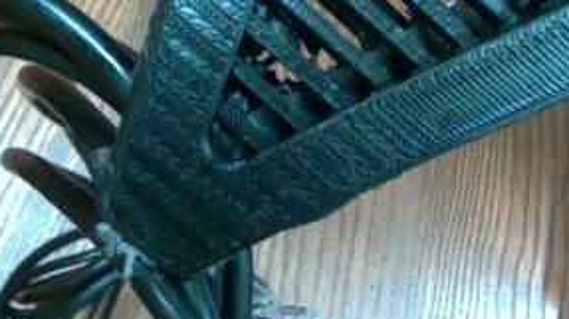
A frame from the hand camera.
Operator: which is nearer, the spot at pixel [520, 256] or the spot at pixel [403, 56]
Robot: the spot at pixel [403, 56]
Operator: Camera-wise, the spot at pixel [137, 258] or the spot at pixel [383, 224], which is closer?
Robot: the spot at pixel [137, 258]
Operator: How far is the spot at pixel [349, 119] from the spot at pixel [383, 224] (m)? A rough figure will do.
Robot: 0.31 metres
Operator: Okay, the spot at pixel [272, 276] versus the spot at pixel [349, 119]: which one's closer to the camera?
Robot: the spot at pixel [349, 119]
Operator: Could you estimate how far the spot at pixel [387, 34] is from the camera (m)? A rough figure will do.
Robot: 0.07 metres
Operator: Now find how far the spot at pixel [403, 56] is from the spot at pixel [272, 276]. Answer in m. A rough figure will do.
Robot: 0.30 metres
